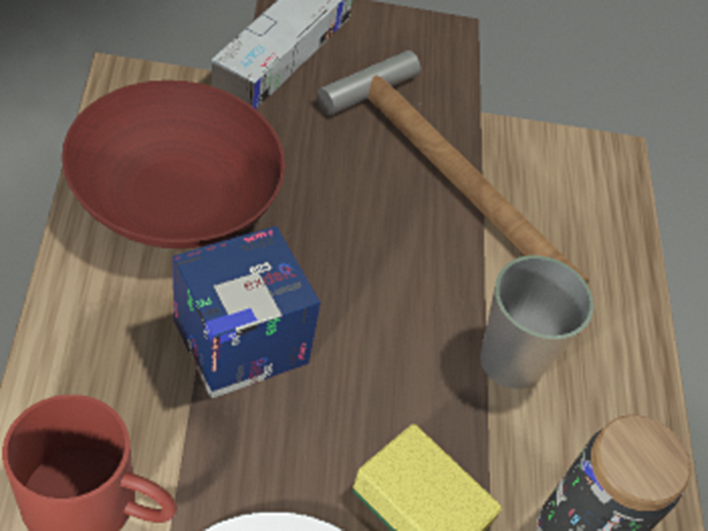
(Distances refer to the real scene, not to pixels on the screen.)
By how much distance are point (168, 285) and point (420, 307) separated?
0.21 metres

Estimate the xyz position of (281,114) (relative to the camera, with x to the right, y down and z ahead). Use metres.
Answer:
(-0.068, -0.143, 0.976)

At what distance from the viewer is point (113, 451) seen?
28.41 inches

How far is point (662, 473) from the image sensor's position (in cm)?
64.0

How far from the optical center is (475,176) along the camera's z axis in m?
0.93

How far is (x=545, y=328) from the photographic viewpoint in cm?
82.9

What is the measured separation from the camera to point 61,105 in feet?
6.97

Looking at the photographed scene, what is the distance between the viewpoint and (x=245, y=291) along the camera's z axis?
738 millimetres

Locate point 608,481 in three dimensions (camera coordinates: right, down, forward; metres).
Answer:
(0.165, 0.140, 0.633)

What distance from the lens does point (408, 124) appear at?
963 mm

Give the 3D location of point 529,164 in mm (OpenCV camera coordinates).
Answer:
(172, -99, 985)

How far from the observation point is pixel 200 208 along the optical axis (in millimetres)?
887

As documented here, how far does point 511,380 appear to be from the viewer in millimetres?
810
